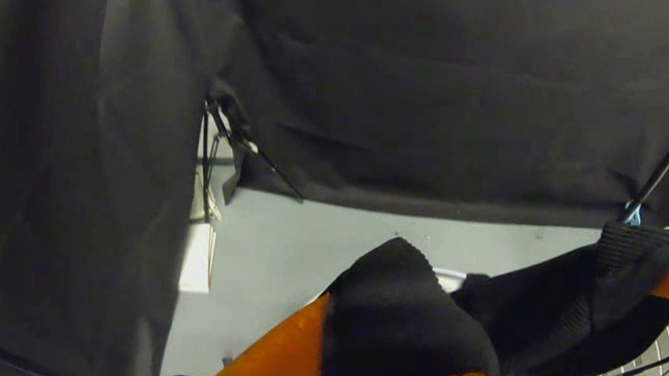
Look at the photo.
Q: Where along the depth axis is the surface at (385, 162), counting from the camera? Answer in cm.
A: 109.4 centimetres
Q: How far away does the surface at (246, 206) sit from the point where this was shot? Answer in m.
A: 1.220 metres
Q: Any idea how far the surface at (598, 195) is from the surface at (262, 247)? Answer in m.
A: 1.275 metres
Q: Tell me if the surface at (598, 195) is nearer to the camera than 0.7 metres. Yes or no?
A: no
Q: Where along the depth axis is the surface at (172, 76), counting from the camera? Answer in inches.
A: 31.7 inches
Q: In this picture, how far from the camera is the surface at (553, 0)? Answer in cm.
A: 53.3 centimetres
